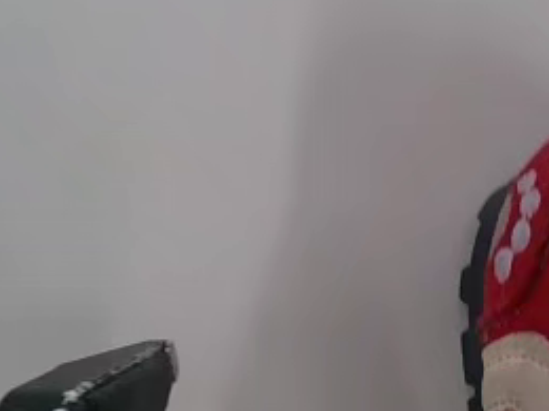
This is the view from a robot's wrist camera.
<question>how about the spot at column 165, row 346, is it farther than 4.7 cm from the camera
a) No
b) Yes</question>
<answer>b)</answer>
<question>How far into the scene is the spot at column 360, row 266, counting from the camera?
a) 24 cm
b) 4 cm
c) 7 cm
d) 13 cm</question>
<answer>d)</answer>
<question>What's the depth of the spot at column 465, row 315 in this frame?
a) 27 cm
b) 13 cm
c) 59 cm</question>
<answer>b)</answer>
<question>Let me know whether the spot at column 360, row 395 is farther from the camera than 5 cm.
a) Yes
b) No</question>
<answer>a)</answer>
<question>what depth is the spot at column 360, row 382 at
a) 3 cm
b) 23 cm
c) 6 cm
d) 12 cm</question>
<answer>d)</answer>
